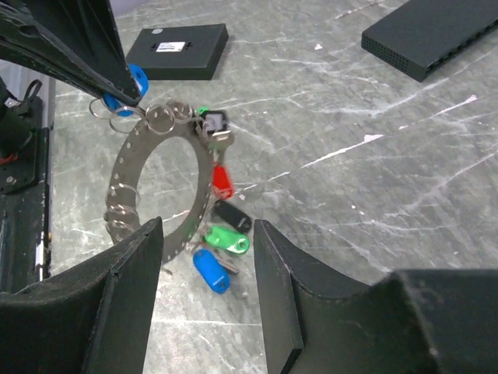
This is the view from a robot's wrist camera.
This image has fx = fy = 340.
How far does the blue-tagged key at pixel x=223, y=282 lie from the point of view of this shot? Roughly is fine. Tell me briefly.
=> That's 33 centimetres.
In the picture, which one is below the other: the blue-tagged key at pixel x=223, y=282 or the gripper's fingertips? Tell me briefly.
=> In the picture, the blue-tagged key at pixel x=223, y=282 is below the gripper's fingertips.
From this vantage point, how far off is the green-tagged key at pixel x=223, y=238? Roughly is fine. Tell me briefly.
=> Close to 35 centimetres.
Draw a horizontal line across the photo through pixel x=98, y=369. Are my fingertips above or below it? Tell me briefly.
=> In the photo, the fingertips are above pixel x=98, y=369.
